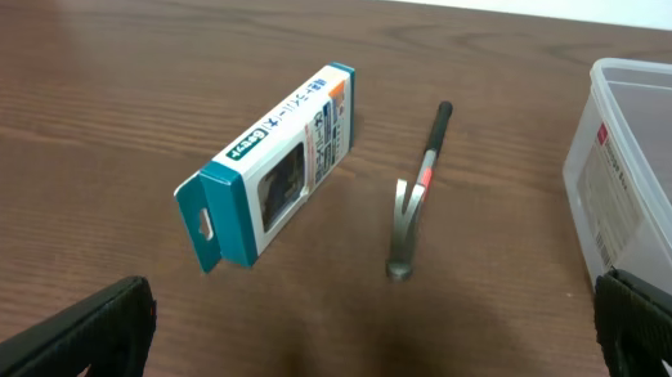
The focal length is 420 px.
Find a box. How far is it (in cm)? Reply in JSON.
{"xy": [240, 198], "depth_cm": 22.4}
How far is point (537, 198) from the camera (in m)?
0.324
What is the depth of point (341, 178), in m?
0.328
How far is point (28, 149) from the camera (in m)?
0.328
